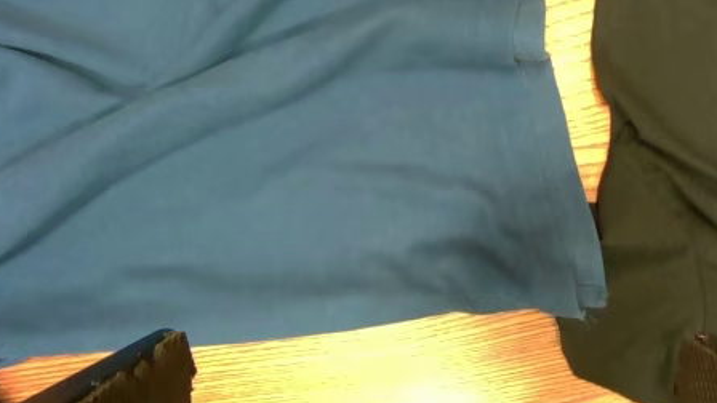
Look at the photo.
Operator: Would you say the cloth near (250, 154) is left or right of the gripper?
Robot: left
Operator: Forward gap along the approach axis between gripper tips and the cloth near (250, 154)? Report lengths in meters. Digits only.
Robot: 0.257
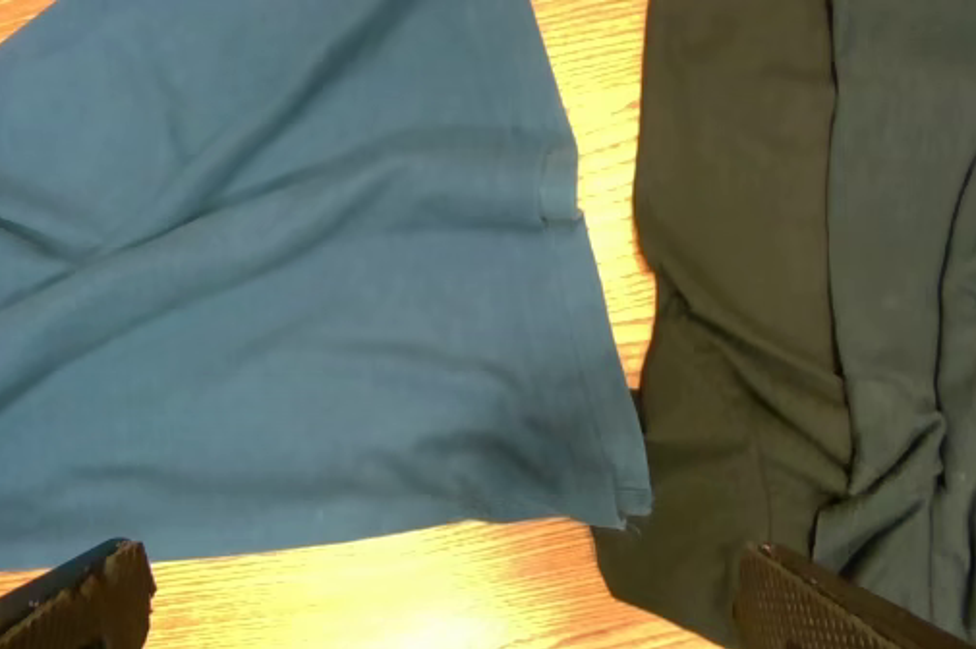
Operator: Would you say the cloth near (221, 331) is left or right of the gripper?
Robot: left
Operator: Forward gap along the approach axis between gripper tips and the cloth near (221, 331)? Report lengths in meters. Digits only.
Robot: 0.259
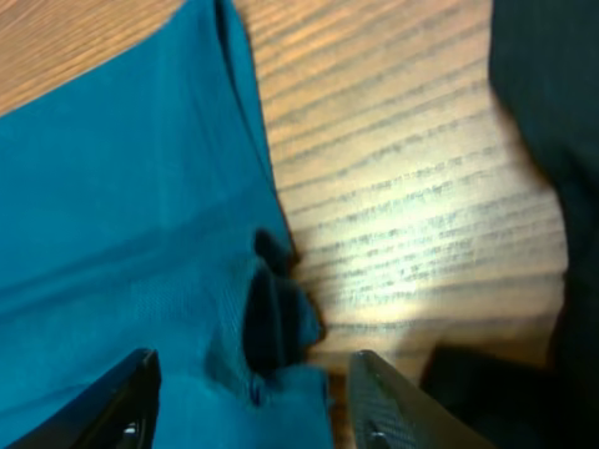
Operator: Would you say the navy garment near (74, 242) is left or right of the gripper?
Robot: left
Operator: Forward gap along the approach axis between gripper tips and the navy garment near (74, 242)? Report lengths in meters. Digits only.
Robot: 0.111
